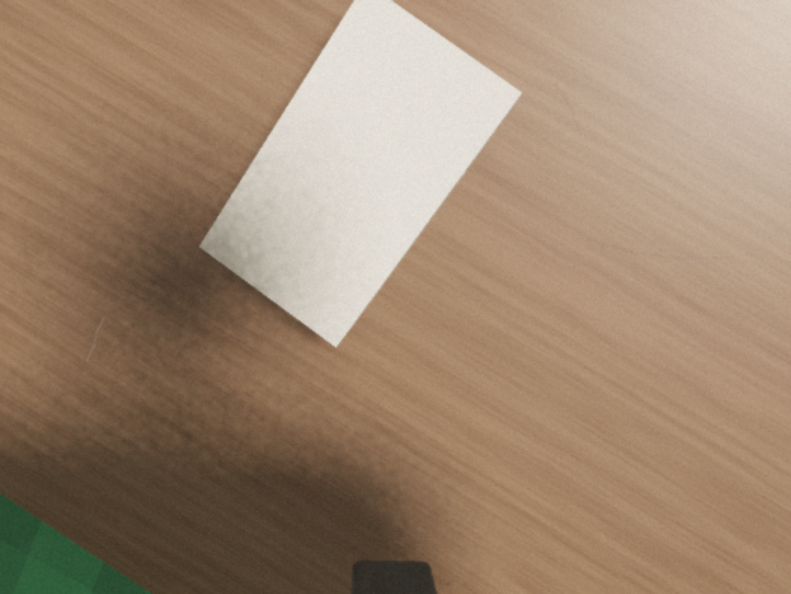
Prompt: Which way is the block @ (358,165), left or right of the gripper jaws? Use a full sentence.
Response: Horizontally, the block @ (358,165) is offset from the gripper to the right.

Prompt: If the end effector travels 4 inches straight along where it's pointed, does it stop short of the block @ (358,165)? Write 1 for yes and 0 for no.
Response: 0

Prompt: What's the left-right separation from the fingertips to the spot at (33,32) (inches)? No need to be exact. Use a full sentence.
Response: Measured sideways from the fingers, the position of the spot at (33,32) is 1 inch to the left.

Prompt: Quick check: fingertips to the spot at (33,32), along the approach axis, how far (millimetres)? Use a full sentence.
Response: Along where the gripper points, the separation between its tips and the spot at (33,32) is 91 millimetres.

